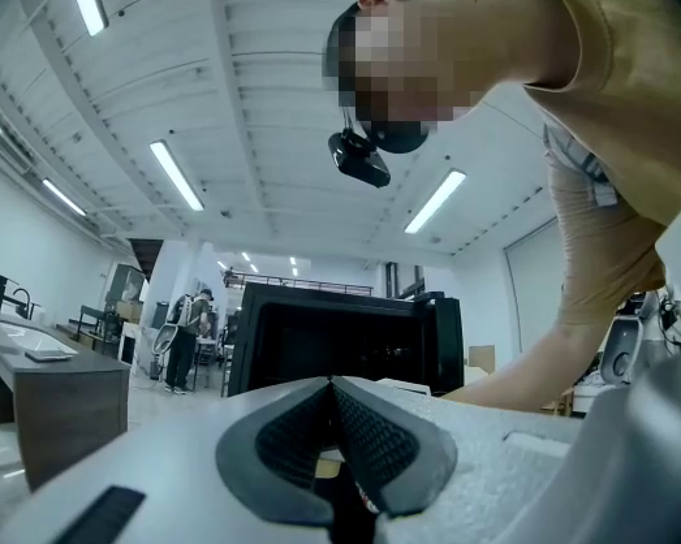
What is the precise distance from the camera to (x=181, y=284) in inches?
115.91

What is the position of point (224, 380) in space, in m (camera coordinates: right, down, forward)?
(-1.750, 1.652, 2.453)

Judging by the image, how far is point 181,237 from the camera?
329.3cm

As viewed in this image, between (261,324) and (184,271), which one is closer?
(261,324)

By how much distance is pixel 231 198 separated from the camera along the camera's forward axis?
2.701 metres

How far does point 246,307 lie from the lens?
1.044ft

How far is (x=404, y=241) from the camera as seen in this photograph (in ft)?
12.290

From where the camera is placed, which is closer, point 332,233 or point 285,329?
point 285,329

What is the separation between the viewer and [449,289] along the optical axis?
165.16 inches

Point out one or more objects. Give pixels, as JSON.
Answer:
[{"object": "wooden counter", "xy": [46, 398]}]

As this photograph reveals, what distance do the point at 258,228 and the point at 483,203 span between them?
3.824 m

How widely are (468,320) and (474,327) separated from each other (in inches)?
8.66

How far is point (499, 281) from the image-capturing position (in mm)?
2897

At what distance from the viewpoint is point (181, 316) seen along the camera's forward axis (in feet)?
7.328

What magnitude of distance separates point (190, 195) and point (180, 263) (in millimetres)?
1951

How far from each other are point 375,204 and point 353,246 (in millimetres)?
1210

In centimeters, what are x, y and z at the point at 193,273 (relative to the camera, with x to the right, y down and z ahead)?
(-282.2, 1.8, 321.4)

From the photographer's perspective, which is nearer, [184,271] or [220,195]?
[220,195]
